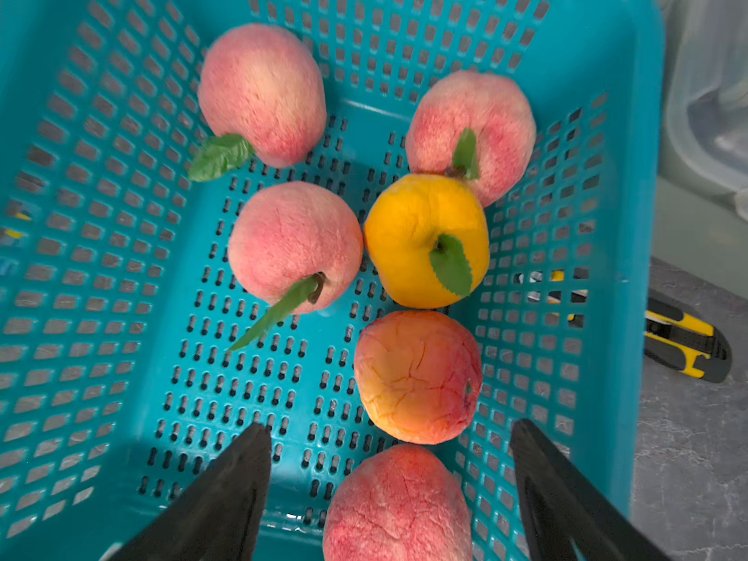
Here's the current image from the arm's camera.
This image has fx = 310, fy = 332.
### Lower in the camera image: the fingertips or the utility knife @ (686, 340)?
The fingertips.

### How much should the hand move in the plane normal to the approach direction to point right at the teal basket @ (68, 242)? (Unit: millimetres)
Left 145 millimetres; up 36 millimetres.

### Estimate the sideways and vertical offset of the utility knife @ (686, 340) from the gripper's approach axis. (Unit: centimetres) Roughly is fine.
Right 21 centimetres; down 6 centimetres.

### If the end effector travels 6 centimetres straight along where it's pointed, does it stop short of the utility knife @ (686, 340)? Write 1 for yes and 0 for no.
1

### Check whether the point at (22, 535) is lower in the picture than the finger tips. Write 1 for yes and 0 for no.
1.

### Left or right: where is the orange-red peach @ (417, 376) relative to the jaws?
Right.

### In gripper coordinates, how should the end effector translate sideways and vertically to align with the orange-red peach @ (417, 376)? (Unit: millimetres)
Right 12 millimetres; down 22 millimetres.

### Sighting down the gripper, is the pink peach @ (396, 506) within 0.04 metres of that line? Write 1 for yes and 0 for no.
0

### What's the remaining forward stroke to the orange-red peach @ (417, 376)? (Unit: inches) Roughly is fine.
2 inches.

